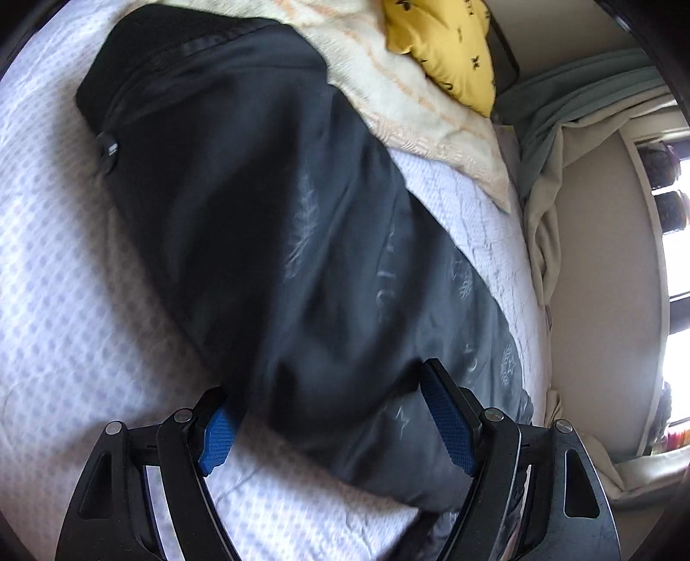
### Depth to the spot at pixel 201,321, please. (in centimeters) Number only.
8.5

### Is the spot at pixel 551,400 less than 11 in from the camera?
no

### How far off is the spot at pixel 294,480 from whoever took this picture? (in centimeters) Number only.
11.4

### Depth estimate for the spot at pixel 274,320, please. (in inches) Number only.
3.2

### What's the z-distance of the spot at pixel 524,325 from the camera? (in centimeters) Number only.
46.0

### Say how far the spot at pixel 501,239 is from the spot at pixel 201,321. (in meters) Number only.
0.497

